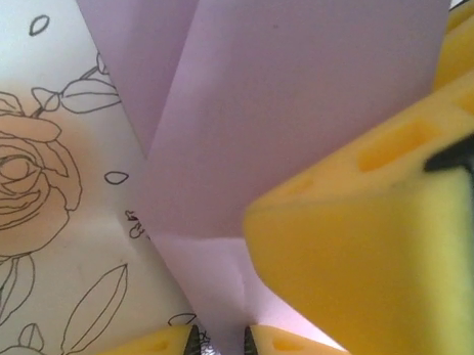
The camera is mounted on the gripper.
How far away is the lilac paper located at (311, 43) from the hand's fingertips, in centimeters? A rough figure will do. 7 cm
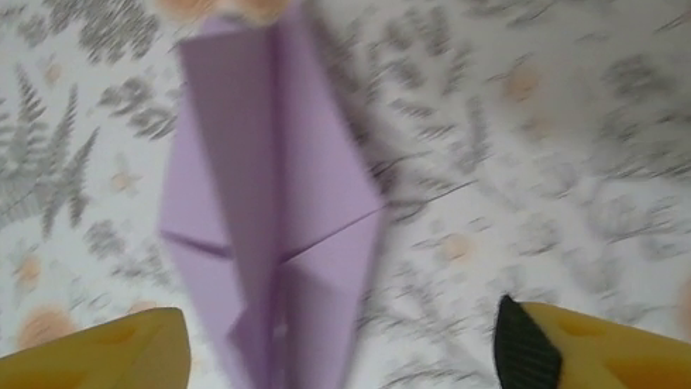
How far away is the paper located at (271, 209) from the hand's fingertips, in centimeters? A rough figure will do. 13 cm
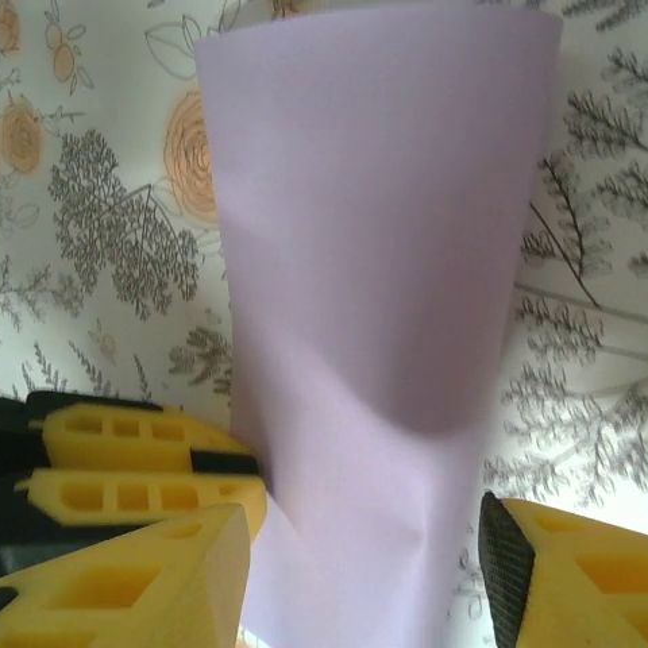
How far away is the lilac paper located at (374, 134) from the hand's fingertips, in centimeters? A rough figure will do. 8 cm
